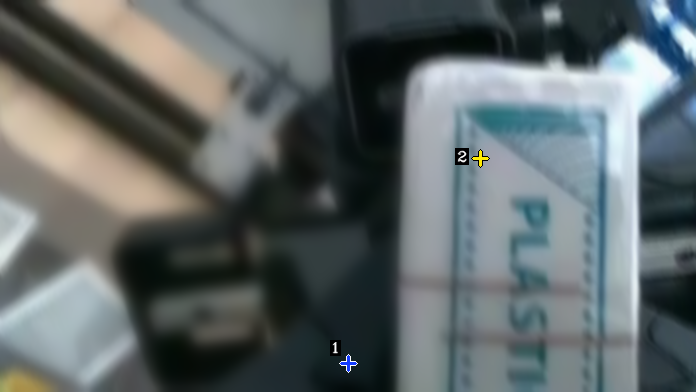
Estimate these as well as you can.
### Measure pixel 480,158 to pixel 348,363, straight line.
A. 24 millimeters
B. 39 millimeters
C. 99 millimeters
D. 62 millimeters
A

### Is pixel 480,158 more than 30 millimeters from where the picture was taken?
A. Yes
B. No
A

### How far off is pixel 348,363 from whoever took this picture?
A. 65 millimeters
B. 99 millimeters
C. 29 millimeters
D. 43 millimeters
A

